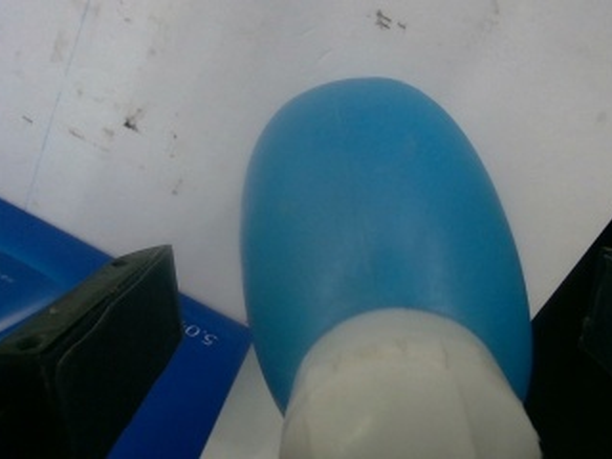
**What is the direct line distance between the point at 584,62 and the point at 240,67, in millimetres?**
174 millimetres

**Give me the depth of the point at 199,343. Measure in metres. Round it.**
0.23 metres

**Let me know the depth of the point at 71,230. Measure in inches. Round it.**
10 inches

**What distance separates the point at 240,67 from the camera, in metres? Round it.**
0.22 metres

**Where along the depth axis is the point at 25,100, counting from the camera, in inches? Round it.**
9 inches

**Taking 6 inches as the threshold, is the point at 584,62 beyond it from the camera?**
Yes

